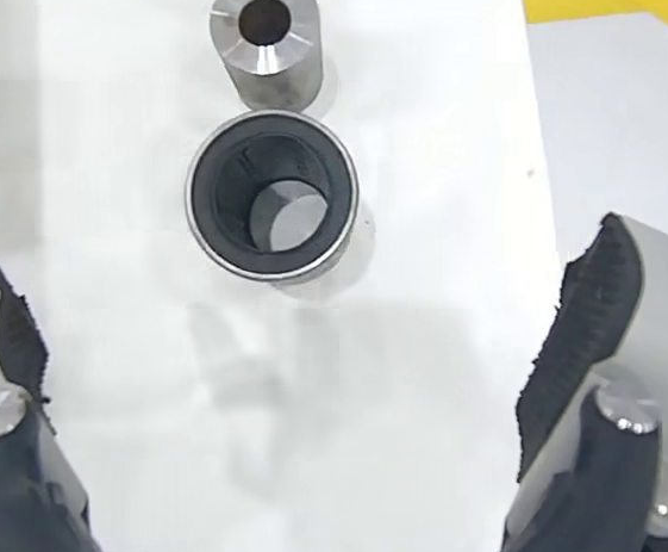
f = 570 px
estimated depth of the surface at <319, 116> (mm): 234
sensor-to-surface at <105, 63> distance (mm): 238
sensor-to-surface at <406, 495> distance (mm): 229
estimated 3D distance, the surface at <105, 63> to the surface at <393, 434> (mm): 198
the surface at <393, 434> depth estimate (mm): 230
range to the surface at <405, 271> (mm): 231
